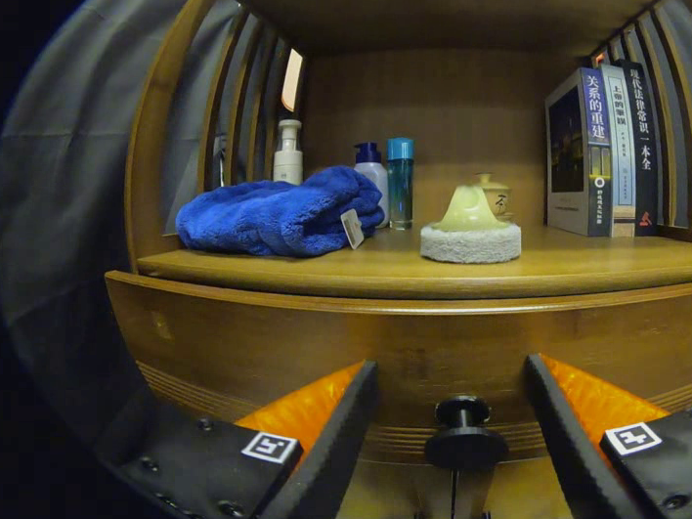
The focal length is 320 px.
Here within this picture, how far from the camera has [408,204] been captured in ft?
1.51

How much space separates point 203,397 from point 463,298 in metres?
0.22

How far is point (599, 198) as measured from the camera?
0.28 metres

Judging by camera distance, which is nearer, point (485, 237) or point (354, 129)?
point (485, 237)

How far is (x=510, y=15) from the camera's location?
11.73 inches

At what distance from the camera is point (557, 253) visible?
21.5cm

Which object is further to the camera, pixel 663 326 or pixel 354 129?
pixel 354 129

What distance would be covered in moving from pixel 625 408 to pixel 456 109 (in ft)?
1.81

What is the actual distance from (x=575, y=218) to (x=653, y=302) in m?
0.27

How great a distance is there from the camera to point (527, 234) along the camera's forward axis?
0.35m

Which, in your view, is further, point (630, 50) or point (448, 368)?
point (630, 50)

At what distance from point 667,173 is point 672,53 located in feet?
0.63

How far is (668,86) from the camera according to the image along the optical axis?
176 millimetres

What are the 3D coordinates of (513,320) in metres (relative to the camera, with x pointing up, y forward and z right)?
(-0.035, 0.136, 0.078)

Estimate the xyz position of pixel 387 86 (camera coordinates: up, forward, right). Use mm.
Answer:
(357, 501, 52)

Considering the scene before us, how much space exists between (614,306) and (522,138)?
455mm

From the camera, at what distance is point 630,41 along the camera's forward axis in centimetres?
20.8

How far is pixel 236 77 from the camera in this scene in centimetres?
35.2

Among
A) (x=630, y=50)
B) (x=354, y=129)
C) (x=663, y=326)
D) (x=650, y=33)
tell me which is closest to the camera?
(x=663, y=326)

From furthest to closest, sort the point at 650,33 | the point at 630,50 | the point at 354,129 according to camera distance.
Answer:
the point at 354,129, the point at 630,50, the point at 650,33

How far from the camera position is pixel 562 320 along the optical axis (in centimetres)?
12.9

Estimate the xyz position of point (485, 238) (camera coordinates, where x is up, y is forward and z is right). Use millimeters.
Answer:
(16, 202, 94)

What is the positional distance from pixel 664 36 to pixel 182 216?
61.5 cm
